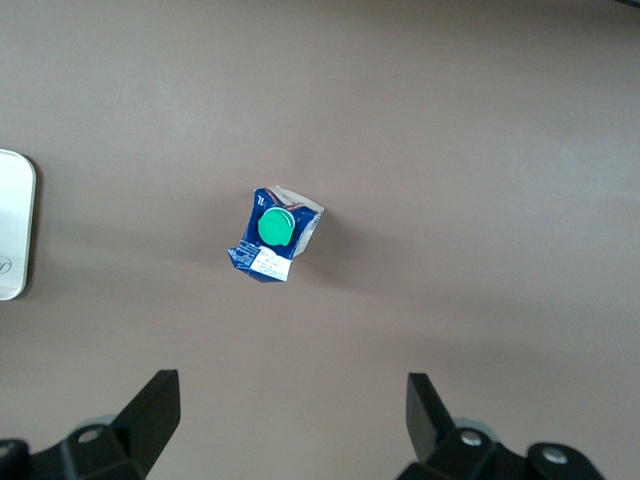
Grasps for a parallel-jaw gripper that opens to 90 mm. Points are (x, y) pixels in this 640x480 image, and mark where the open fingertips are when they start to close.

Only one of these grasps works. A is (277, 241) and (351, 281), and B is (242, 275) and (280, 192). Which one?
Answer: B

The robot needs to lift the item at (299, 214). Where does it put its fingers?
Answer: [[238, 224], [307, 255]]

